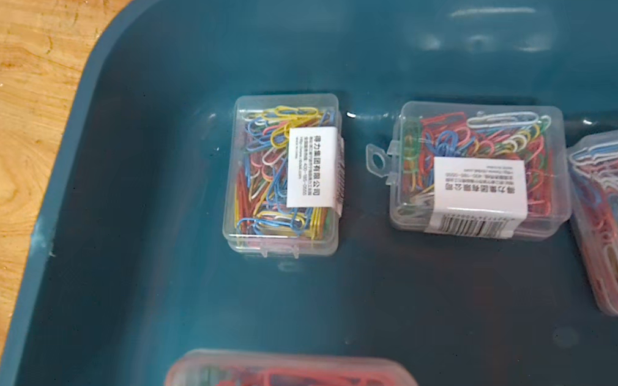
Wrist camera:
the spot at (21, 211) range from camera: 222 mm
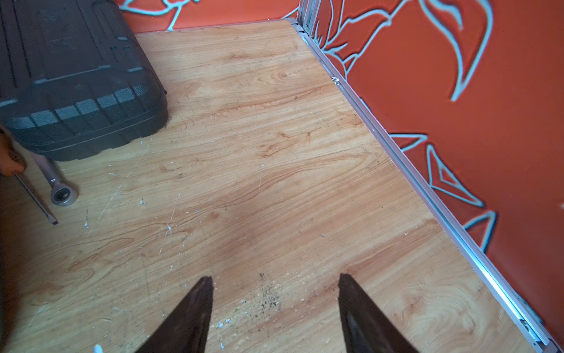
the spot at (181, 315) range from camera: 70 mm
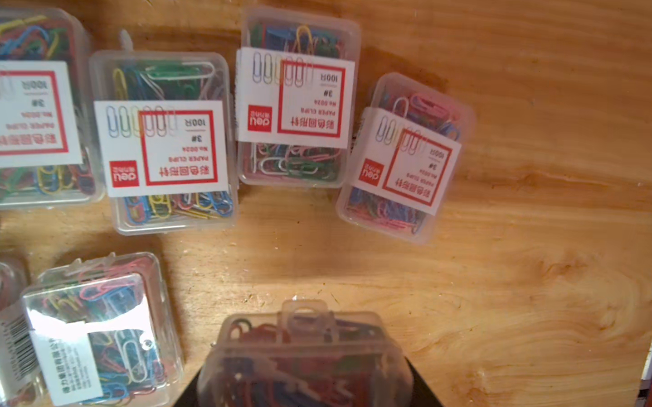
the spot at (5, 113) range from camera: 104 mm
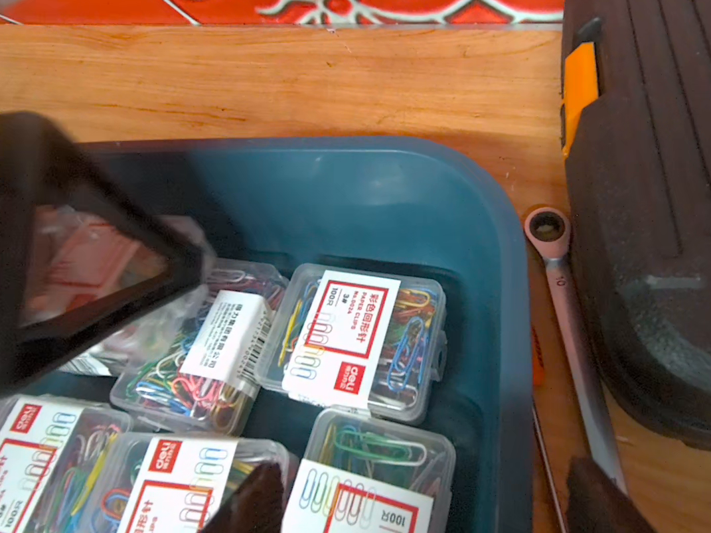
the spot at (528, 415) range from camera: 104 mm
